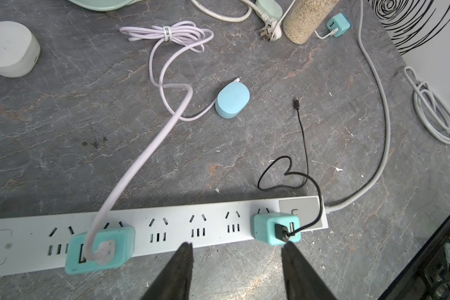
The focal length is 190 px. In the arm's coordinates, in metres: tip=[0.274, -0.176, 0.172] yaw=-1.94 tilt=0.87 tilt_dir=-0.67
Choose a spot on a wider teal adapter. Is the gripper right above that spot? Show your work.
Wider teal adapter: pixel (125, 244)
Spot straight below the gripper: (196, 228)
Offset right in the picture ≈ -0.063 m
Offset up in the picture ≈ -0.008 m
Picture right, in the arm's axes = (cos(yaw), sin(yaw)) = (cos(-1.94), sin(-1.94)) = (-0.361, -0.933)
Picture up, in the arm's axes = (-sin(yaw), cos(yaw)) = (0.933, -0.361)
Move = offset right × picture right + offset up × picture up = -0.063 × (-0.361, -0.933) + (-0.008) × (0.933, -0.361) = (0.015, 0.062) m
Target = tip + move = (0.274, -0.176) + (0.015, 0.062) = (0.289, -0.114) m
Length of the move = √(0.015² + 0.062²) = 0.064 m
Lined up (within 0.02 m)? 0.064 ≥ 0.02, so no
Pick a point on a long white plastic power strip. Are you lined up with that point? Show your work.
Long white plastic power strip: pixel (177, 218)
Spot straight below the gripper: (196, 228)
Offset right in the picture ≈ -0.021 m
Offset up in the picture ≈ 0.009 m
Picture right, in the arm's axes = (cos(yaw), sin(yaw)) = (cos(-1.94), sin(-1.94)) = (-0.361, -0.933)
Picture up, in the arm's axes = (-sin(yaw), cos(yaw)) = (0.933, -0.361)
Move = offset right × picture right + offset up × picture up = -0.021 × (-0.361, -0.933) + 0.009 × (0.933, -0.361) = (0.016, 0.016) m
Target = tip + move = (0.274, -0.176) + (0.016, 0.016) = (0.290, -0.160) m
Length of the move = √(0.016² + 0.016²) = 0.023 m
Lined up (within 0.02 m)? 0.023 ≥ 0.02, so no
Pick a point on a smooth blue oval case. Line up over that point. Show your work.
Smooth blue oval case: pixel (232, 101)
Spot straight below the gripper: (196, 228)
Offset right in the picture ≈ 0.044 m
Offset up in the picture ≈ 0.164 m
Picture right, in the arm's axes = (cos(yaw), sin(yaw)) = (cos(-1.94), sin(-1.94)) = (-0.361, -0.933)
Picture up, in the arm's axes = (-sin(yaw), cos(yaw)) = (0.933, -0.361)
Move = offset right × picture right + offset up × picture up = 0.044 × (-0.361, -0.933) + 0.164 × (0.933, -0.361) = (0.137, -0.100) m
Target = tip + move = (0.274, -0.176) + (0.137, -0.100) = (0.411, -0.276) m
Length of the move = √(0.137² + (-0.100)²) = 0.170 m
Lined up already (within 0.02 m)? 0.170 ≥ 0.02, so no
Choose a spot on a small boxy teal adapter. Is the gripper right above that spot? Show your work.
Small boxy teal adapter: pixel (266, 228)
Spot straight below the gripper: (196, 228)
Offset right in the picture ≈ 0.066 m
Offset up in the picture ≈ 0.001 m
Picture right, in the arm's axes = (cos(yaw), sin(yaw)) = (cos(-1.94), sin(-1.94)) = (-0.361, -0.933)
Picture up, in the arm's axes = (-sin(yaw), cos(yaw)) = (0.933, -0.361)
Move = offset right × picture right + offset up × picture up = 0.066 × (-0.361, -0.933) + 0.001 × (0.933, -0.361) = (-0.023, -0.062) m
Target = tip + move = (0.274, -0.176) + (-0.023, -0.062) = (0.251, -0.238) m
Length of the move = √((-0.023)² + (-0.062)²) = 0.066 m
Lined up (within 0.02 m)? 0.066 ≥ 0.02, so no
